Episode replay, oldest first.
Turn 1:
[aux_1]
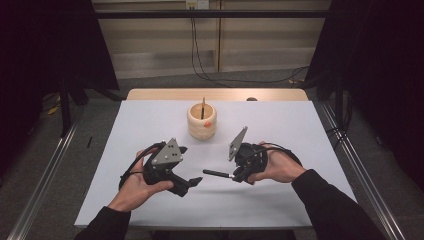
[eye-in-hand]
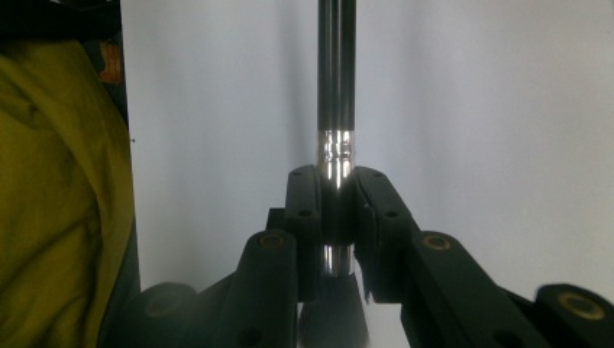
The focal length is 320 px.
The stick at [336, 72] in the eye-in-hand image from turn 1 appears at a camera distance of 0.080 m.
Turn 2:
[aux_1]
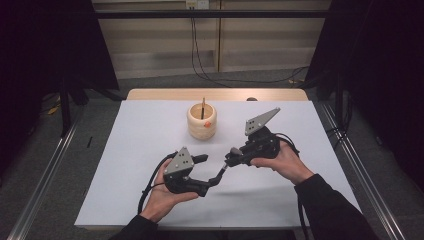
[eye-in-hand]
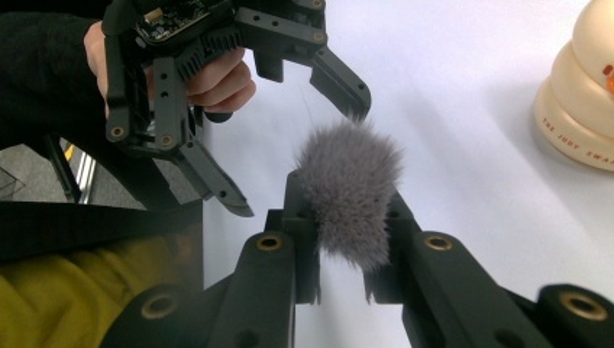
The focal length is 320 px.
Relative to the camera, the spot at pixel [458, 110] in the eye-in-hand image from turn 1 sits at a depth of 0.170 m.
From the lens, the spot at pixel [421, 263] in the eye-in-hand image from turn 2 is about 0.065 m away.
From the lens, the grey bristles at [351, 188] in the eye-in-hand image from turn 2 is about 0.076 m away.
